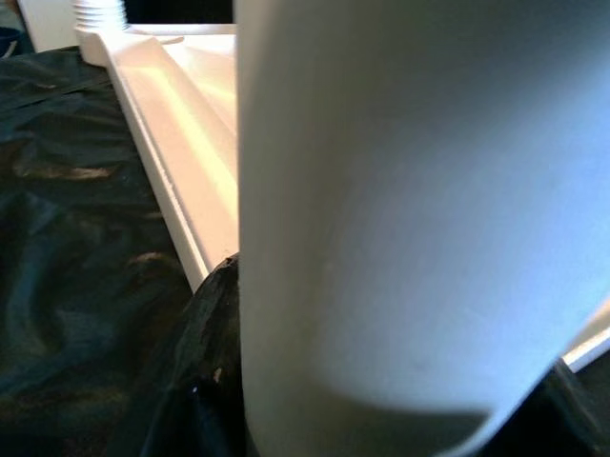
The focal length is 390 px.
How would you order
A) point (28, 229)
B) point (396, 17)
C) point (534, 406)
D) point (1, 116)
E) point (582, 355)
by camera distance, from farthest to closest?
point (1, 116), point (28, 229), point (582, 355), point (534, 406), point (396, 17)

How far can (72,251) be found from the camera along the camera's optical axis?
0.598 feet

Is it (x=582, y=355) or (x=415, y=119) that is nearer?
(x=415, y=119)

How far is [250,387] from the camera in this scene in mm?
62

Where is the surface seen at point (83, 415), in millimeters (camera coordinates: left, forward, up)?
(72, 124, -62)

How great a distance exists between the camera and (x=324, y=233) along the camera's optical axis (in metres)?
0.052

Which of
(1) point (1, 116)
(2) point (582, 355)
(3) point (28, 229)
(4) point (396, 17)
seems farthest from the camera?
(1) point (1, 116)

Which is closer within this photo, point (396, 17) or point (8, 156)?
point (396, 17)

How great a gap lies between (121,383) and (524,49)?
148 mm

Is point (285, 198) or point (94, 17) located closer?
point (285, 198)

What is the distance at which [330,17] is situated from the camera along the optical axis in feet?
0.132

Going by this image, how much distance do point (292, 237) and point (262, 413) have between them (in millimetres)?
30

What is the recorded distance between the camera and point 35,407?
0.409 feet

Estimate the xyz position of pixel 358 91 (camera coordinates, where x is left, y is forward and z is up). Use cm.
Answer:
(-0.6, 4.4, 1.5)

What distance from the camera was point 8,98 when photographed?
0.305m

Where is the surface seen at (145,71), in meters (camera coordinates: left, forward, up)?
(0.144, 0.345, 0.137)

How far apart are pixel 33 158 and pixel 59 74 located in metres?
0.161

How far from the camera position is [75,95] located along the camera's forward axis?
322 millimetres

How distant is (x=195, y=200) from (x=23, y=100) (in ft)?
0.744

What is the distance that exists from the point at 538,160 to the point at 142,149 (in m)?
0.243

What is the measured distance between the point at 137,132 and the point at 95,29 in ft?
0.627

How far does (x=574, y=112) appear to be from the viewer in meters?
0.043

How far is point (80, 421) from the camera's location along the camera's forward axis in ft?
0.402
